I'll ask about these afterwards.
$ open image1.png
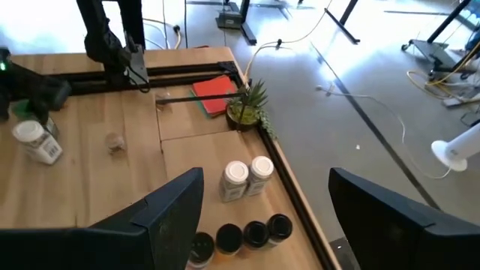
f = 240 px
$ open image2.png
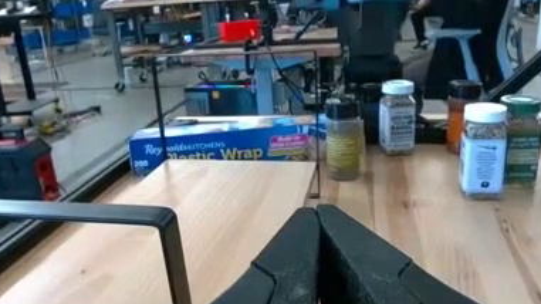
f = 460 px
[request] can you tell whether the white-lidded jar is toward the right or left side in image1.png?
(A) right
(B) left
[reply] B
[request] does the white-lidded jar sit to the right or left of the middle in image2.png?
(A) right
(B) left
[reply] A
